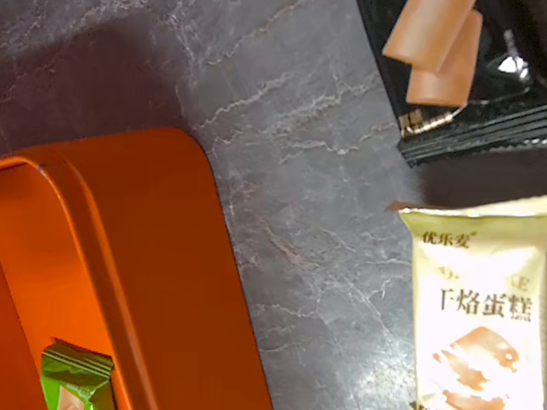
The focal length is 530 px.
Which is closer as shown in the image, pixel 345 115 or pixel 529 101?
pixel 529 101

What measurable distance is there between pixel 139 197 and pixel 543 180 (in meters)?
0.137

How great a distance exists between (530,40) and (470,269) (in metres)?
0.061

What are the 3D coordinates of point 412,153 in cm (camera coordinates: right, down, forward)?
(4.4, -1.5, 16.1)

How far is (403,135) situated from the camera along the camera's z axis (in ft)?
0.510

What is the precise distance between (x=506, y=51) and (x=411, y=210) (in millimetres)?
49

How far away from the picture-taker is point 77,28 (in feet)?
0.863

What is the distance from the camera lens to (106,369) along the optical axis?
30.5 centimetres

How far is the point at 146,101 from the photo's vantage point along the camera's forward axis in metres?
0.246

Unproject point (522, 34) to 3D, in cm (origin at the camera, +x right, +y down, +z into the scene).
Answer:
(6.3, -4.1, 12.7)

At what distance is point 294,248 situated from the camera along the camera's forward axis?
0.696 ft

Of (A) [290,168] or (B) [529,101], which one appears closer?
(B) [529,101]

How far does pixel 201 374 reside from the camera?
0.700ft

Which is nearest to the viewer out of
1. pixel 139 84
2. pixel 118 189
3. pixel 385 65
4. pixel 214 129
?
pixel 385 65

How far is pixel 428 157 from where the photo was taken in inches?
6.35

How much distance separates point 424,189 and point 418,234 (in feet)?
0.059

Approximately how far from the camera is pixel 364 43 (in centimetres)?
17.3

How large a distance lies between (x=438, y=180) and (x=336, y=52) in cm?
5.3

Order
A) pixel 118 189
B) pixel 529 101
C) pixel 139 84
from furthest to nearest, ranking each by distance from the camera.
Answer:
pixel 139 84 > pixel 118 189 > pixel 529 101

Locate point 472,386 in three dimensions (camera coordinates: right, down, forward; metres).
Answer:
(0.063, 0.053, 0.157)

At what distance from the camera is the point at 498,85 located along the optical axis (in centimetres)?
13.4

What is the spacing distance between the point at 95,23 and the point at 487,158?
180 mm
